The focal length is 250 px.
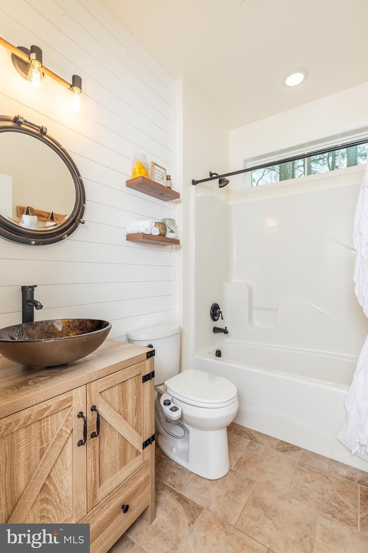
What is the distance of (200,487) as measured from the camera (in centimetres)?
142

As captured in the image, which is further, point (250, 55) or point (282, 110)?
point (282, 110)

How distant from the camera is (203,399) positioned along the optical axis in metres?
1.41

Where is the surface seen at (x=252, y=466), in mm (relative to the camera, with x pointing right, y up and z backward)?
(427, -1188, -1572)

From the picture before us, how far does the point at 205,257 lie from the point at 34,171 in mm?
1557

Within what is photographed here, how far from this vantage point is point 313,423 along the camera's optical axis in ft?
5.52

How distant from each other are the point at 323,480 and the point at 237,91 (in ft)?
9.95

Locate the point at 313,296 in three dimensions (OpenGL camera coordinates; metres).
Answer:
(1.26, -0.20, -2.44)

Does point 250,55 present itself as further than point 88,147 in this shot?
Yes

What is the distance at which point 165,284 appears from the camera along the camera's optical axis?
2072 millimetres

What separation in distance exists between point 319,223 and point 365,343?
51.2 inches

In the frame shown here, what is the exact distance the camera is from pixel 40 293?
1234mm

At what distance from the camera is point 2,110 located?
109 cm

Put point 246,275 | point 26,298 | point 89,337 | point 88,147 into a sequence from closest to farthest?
point 89,337 → point 26,298 → point 88,147 → point 246,275

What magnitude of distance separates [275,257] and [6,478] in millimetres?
2553

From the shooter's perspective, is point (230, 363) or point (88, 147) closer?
point (88, 147)

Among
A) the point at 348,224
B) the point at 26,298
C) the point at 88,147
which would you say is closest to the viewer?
the point at 26,298

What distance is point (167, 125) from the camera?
209 cm

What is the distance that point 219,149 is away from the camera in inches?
108

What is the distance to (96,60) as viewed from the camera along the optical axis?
151 cm

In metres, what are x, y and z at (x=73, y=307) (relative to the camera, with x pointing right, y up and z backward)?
(-0.61, -0.17, -1.37)

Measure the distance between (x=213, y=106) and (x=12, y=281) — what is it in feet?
8.09

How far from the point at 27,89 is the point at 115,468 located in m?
1.72
